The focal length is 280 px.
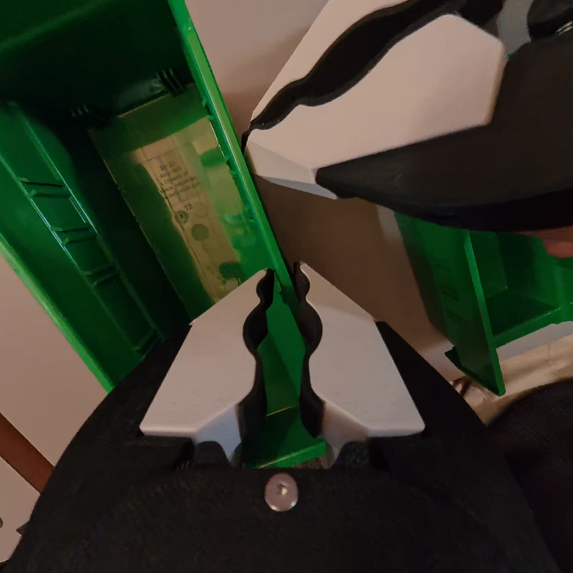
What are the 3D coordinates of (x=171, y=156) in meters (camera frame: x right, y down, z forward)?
(-0.082, -0.092, 0.207)

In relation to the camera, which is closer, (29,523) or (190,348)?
(29,523)

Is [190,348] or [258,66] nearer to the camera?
[190,348]

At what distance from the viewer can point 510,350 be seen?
298 mm

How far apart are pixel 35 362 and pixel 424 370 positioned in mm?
333

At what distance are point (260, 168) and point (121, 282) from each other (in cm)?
11.8

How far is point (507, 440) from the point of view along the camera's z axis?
377mm

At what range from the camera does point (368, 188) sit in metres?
0.065

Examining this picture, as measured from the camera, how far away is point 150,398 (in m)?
0.069

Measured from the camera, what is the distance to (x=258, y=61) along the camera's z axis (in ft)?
0.685

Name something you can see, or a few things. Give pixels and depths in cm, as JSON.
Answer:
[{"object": "green bin", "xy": [59, 145], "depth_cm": 16.4}]

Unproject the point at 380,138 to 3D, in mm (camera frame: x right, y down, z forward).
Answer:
(21, -32, 64)

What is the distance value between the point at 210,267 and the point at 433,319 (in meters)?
0.209

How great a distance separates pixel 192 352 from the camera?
0.275ft

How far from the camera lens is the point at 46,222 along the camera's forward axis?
13.6 cm

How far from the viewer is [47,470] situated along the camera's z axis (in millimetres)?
305

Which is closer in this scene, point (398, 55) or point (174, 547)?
point (174, 547)

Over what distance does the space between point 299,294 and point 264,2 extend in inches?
8.20
